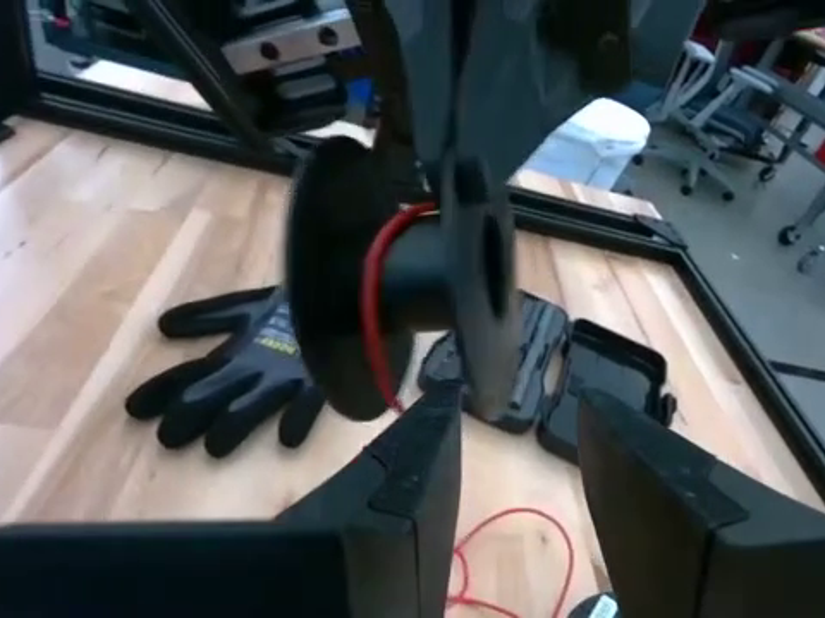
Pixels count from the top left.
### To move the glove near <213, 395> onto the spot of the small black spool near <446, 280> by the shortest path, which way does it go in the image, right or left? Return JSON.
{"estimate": "right"}

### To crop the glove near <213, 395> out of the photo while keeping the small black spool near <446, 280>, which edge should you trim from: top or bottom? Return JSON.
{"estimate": "bottom"}

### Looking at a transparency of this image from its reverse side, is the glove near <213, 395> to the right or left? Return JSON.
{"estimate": "right"}

